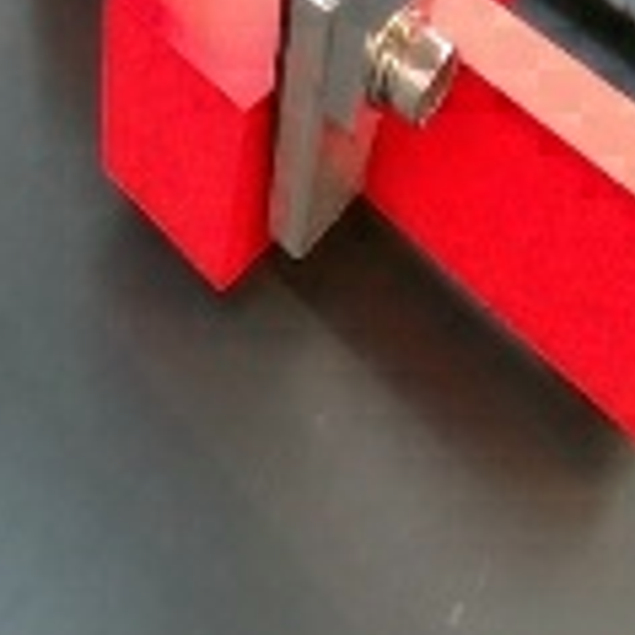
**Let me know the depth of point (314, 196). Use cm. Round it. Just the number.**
14

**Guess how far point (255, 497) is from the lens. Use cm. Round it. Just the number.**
13

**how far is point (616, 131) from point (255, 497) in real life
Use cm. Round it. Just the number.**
7

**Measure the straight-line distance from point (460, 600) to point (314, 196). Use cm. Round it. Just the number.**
5

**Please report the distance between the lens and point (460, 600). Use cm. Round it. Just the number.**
13

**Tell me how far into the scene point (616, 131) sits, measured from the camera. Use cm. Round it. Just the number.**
14

